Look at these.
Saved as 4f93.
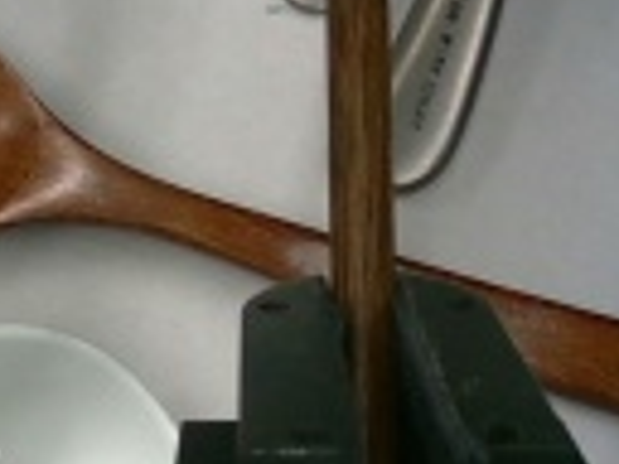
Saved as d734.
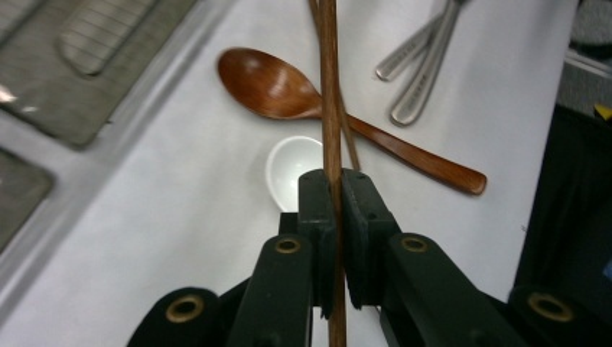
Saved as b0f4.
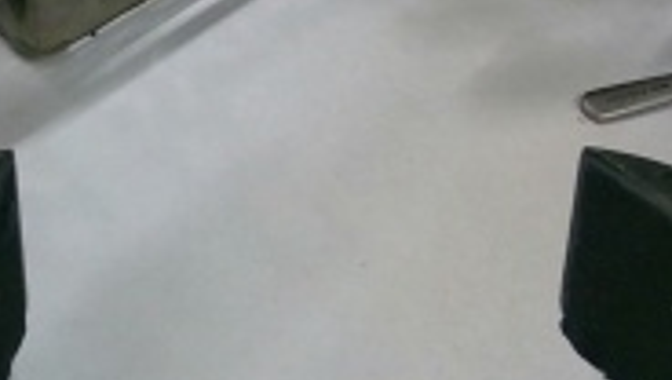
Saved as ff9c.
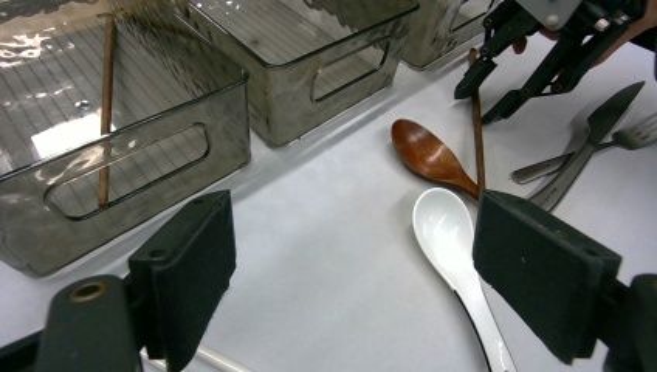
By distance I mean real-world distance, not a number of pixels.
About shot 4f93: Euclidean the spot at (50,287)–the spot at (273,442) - 10 cm.
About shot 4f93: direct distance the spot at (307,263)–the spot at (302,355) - 7 cm.
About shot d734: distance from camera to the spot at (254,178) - 19 cm.
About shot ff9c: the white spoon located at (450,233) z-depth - 22 cm.
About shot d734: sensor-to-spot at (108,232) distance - 17 cm.
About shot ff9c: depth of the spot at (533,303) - 8 cm.
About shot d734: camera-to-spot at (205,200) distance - 18 cm.
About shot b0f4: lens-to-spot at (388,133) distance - 27 cm.
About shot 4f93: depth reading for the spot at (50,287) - 17 cm.
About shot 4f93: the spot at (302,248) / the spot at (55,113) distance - 5 cm.
